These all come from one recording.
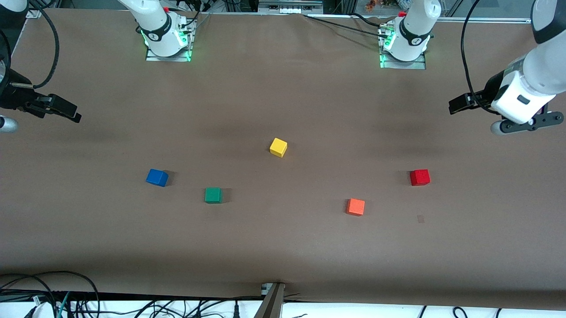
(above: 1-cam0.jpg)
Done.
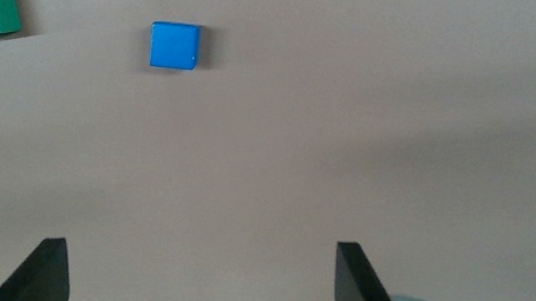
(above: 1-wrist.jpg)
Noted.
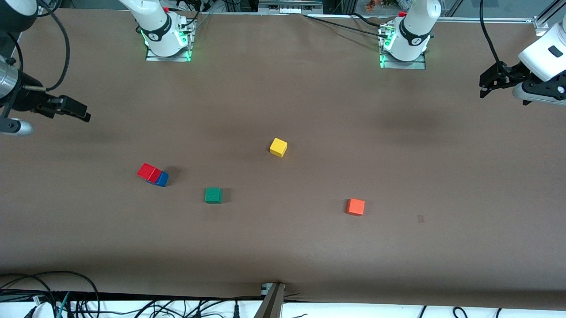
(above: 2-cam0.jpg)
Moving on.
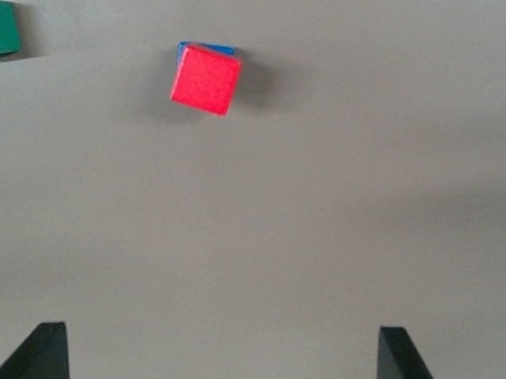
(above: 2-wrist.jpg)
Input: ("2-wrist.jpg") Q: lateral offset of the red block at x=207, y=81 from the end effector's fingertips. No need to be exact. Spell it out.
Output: Three centimetres left.
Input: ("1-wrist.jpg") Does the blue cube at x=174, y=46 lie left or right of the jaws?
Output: Left.
